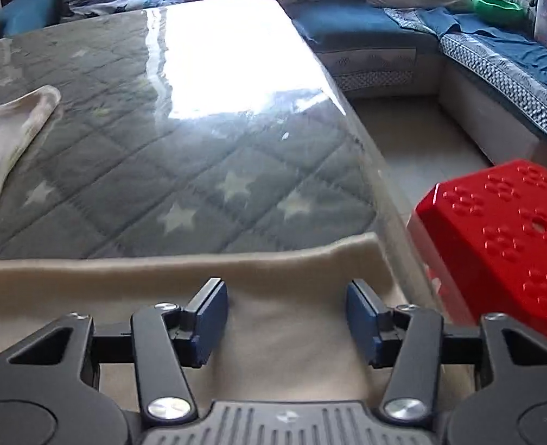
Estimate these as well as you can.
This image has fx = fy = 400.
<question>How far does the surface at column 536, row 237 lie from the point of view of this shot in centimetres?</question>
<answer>44.6cm.</answer>
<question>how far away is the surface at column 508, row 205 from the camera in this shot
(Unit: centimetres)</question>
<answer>48.9cm.</answer>
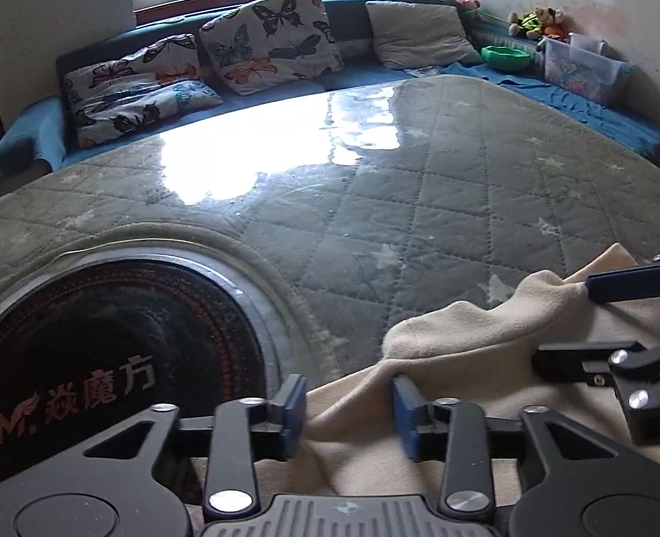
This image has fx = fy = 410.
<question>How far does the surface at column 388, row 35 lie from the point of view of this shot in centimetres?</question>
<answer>182.5cm.</answer>
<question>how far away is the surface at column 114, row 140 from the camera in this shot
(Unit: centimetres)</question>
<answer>125.7cm.</answer>
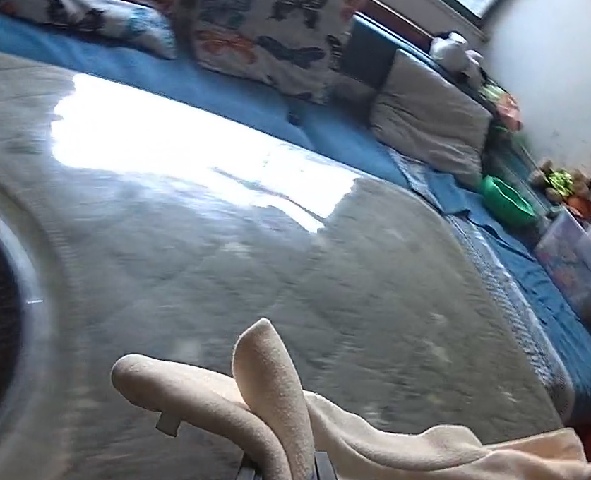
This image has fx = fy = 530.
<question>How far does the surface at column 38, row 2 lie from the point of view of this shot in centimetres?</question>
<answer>126.9cm.</answer>
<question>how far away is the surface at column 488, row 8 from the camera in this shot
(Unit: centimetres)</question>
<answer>280.3cm.</answer>
